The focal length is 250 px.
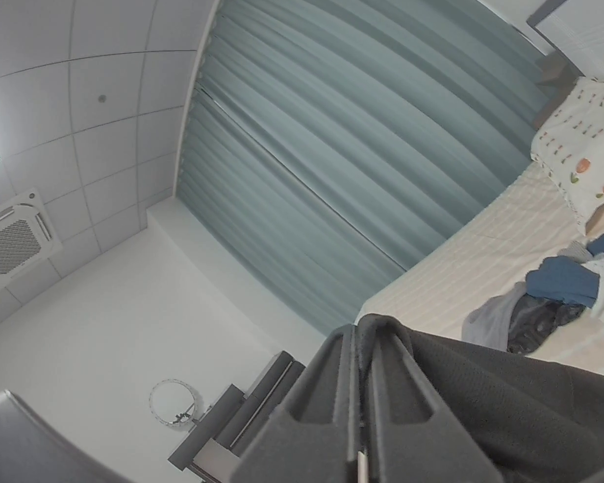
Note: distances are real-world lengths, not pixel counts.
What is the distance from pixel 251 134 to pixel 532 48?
6.921ft

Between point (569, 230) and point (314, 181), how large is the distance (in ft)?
5.57

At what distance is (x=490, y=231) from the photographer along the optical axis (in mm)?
891

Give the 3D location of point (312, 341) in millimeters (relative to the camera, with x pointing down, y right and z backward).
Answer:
(1210, 101, -3062)

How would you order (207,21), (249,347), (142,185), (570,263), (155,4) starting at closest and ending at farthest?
(570,263) < (155,4) < (207,21) < (142,185) < (249,347)

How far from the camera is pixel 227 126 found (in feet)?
7.16

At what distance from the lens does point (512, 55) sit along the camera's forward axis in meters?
0.80

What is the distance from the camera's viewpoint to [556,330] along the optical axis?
367 mm

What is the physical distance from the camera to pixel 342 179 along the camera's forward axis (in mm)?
1811

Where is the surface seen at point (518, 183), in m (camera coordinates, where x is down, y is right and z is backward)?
(-0.229, 0.965, -0.858)

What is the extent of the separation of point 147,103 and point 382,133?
2.07 m

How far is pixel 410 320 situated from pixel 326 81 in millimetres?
1520

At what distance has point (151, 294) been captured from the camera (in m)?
3.00

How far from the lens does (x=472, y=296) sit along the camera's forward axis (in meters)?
0.75

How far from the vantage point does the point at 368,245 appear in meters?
2.01

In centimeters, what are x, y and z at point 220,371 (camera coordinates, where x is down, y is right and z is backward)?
(149.0, -96.0, -282.2)

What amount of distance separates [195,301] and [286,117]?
8.078ft

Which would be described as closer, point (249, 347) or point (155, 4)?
point (155, 4)

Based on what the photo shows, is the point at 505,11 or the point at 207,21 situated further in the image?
the point at 207,21

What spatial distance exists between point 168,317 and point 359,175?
2.72 metres

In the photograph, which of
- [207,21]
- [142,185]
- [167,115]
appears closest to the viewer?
[207,21]

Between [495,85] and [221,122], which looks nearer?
[495,85]

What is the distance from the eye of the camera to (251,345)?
3094 mm
